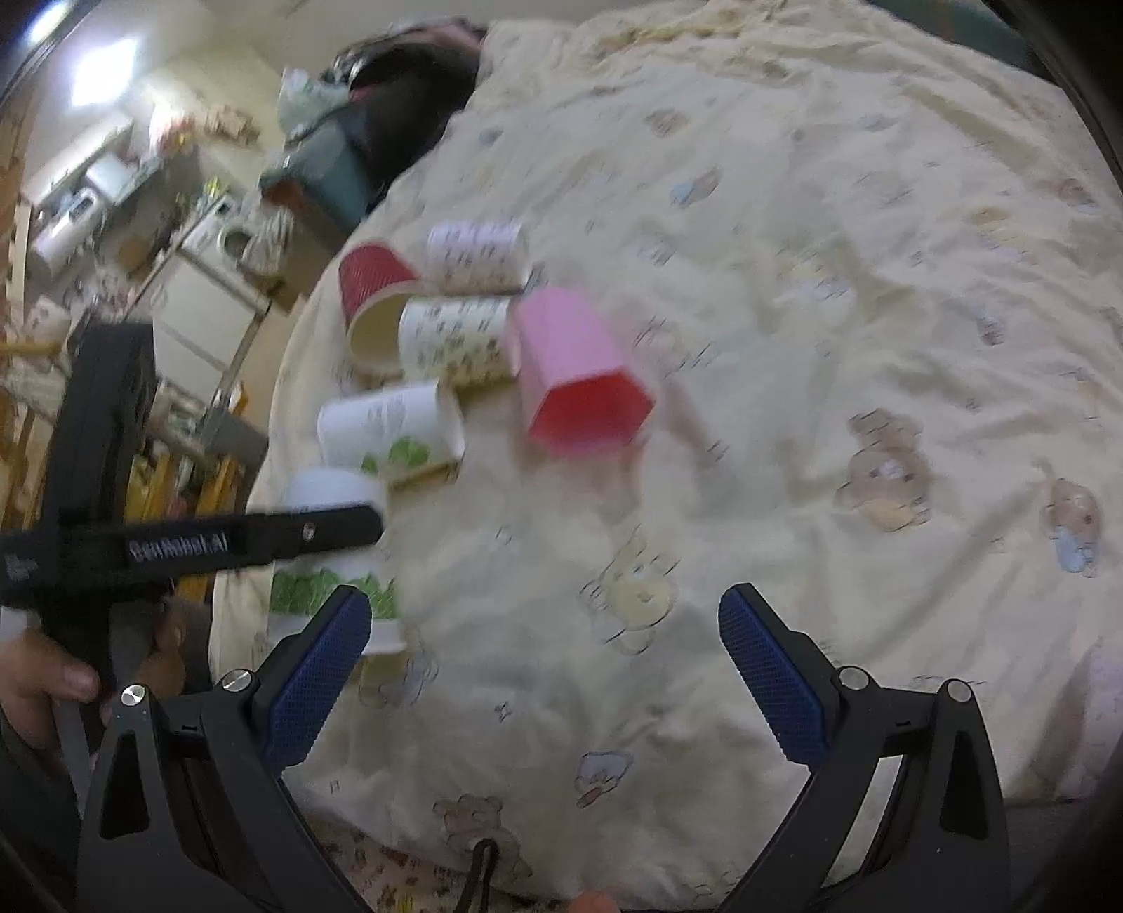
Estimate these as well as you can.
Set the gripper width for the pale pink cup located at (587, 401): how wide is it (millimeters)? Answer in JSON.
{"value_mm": 58}
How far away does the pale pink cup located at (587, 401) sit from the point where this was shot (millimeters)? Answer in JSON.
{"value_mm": 212}
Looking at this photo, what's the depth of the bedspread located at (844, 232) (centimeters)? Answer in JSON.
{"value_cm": 22.1}
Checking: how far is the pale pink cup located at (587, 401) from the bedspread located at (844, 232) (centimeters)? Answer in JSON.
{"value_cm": 23.8}
